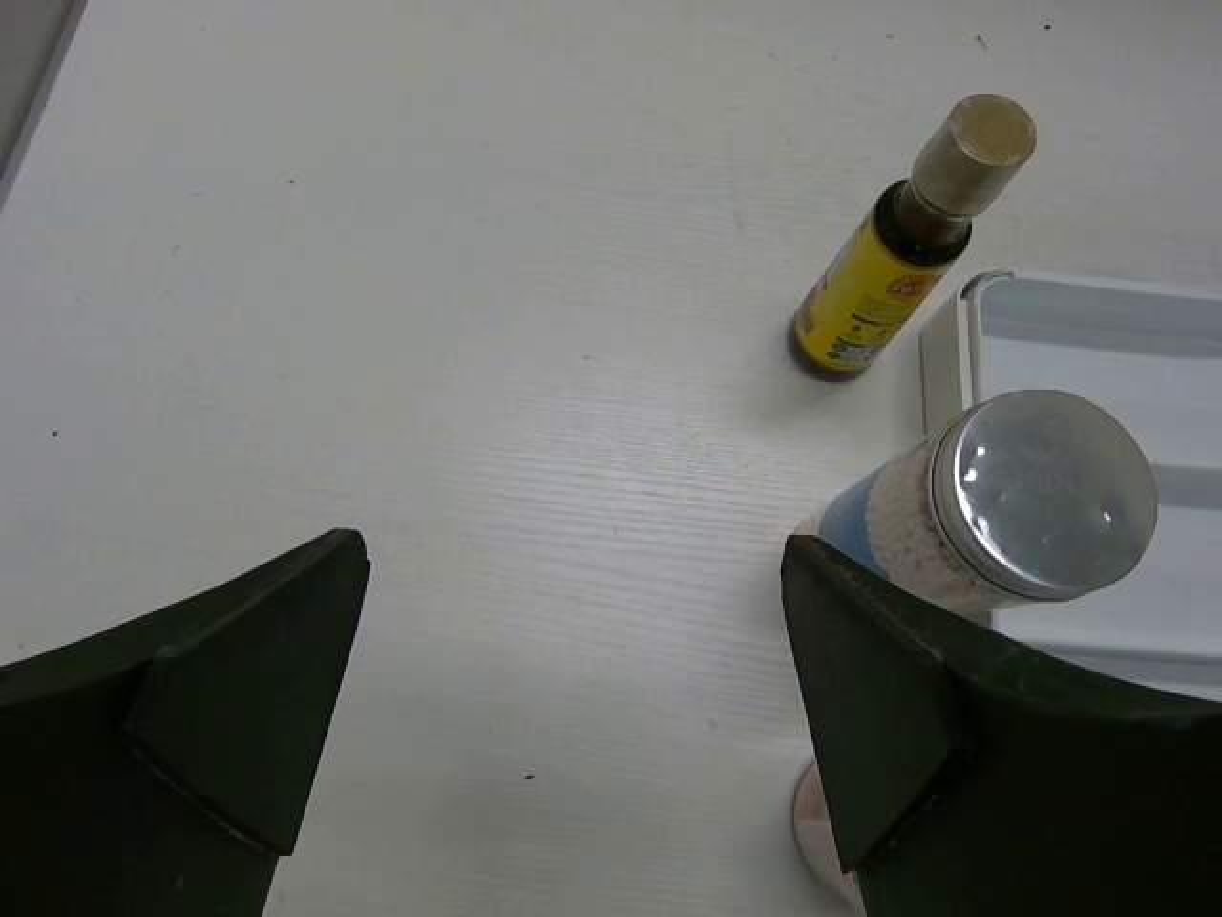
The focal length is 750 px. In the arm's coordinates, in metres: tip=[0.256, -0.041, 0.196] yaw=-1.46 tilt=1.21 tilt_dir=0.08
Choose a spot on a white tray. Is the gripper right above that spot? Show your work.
White tray: at (1135, 348)
Spot straight below the gripper: (552, 638)
Offset right in the image ≈ 0.283 m
Offset up in the image ≈ 0.141 m
Image right, in the arm's axes = (cos(yaw), sin(yaw)) = (cos(-1.46), sin(-1.46)) = (0.111, -0.994)
Image up, in the arm's axes = (-sin(yaw), cos(yaw)) = (0.994, 0.111)
Move = offset right × image right + offset up × image up = 0.283 × (0.111, -0.994) + 0.141 × (0.994, 0.111) = (0.172, -0.266) m
Goal = tip + move = (0.256, -0.041) + (0.172, -0.266) = (0.428, -0.307) m
Distance to move = √(0.172² + (-0.266)²) = 0.317 m
Lined up (within 0.02 m)? 0.317 ≥ 0.02, so no
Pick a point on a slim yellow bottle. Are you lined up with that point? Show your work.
Slim yellow bottle: at (913, 234)
Spot straight below the gripper: (552, 638)
Offset right in the image ≈ 0.121 m
Offset up in the image ≈ 0.128 m
Image right, in the arm's axes = (cos(yaw), sin(yaw)) = (cos(-1.46), sin(-1.46)) = (0.111, -0.994)
Image up, in the arm's axes = (-sin(yaw), cos(yaw)) = (0.994, 0.111)
Move = offset right × image right + offset up × image up = 0.121 × (0.111, -0.994) + 0.128 × (0.994, 0.111) = (0.141, -0.106) m
Goal = tip + move = (0.256, -0.041) + (0.141, -0.106) = (0.397, -0.147) m
Distance to move = √(0.141² + (-0.106)²) = 0.176 m
Lined up (within 0.02 m)? 0.176 ≥ 0.02, so no
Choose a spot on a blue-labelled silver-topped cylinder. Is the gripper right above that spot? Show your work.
Blue-labelled silver-topped cylinder: at (1020, 505)
Spot straight below the gripper: (552, 638)
Offset right in the image ≈ 0.119 m
Offset up in the image ≈ 0.021 m
Image right, in the arm's axes = (cos(yaw), sin(yaw)) = (cos(-1.46), sin(-1.46)) = (0.111, -0.994)
Image up, in the arm's axes = (-sin(yaw), cos(yaw)) = (0.994, 0.111)
Move = offset right × image right + offset up × image up = 0.119 × (0.111, -0.994) + 0.021 × (0.994, 0.111) = (0.034, -0.116) m
Goal = tip + move = (0.256, -0.041) + (0.034, -0.116) = (0.290, -0.157) m
Distance to move = √(0.034² + (-0.116)²) = 0.121 m
Lined up (within 0.02 m)? 0.121 ≥ 0.02, so no
